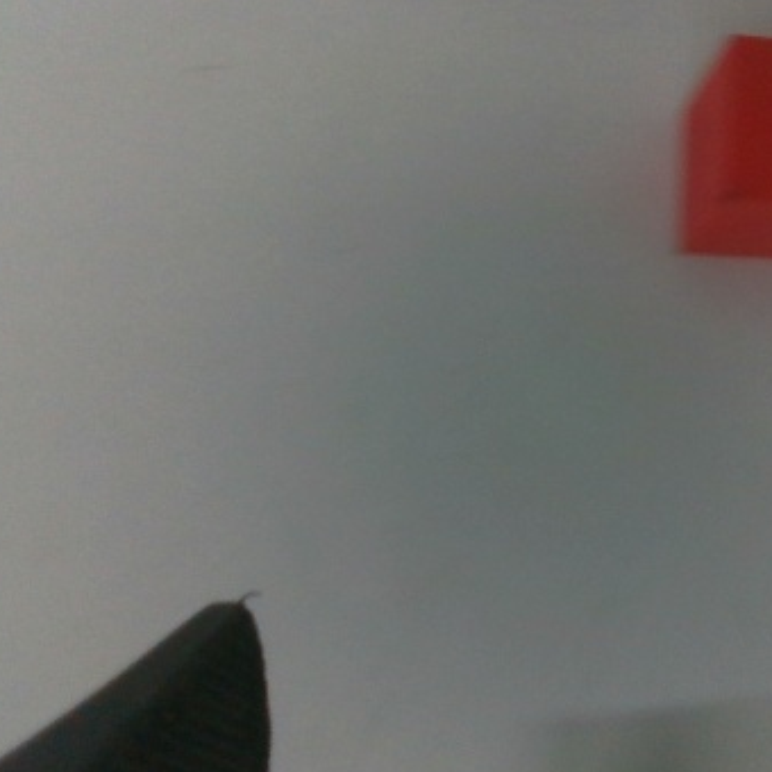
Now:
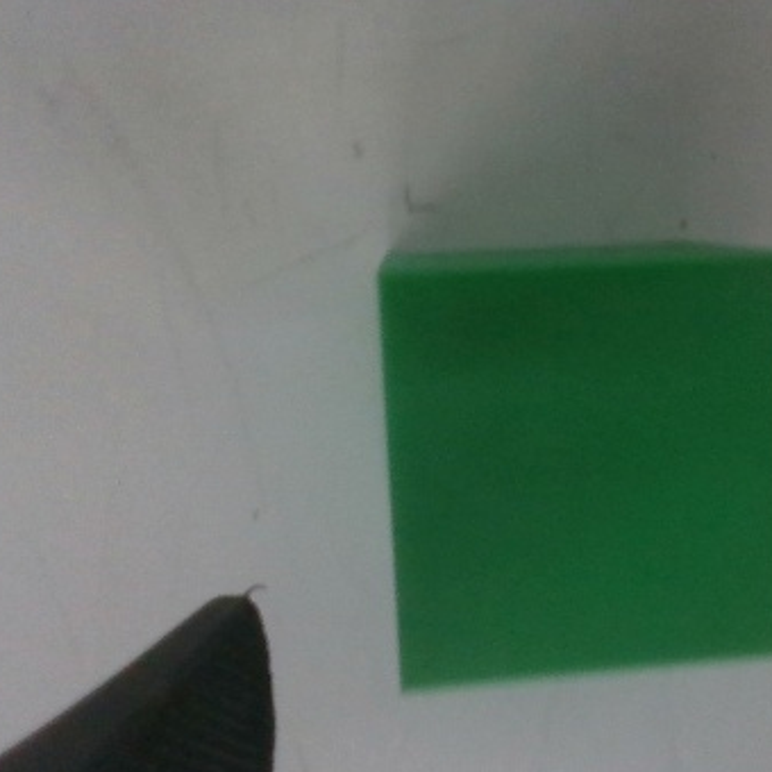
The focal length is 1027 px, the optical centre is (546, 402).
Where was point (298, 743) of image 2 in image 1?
out of view
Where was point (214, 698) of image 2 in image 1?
on the gripper
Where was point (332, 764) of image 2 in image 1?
out of view
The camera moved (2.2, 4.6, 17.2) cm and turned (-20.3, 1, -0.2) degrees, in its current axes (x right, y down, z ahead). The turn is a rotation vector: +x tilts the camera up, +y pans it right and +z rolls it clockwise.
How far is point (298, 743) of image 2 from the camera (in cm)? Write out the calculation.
Same point in image 1: out of view, so can't triangulate
Estimated depth ≈ 17.8 cm
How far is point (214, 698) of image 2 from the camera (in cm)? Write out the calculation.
Same point in image 1: it moves with the camera, so can't triangulate
Estimated depth ≈ 10.2 cm
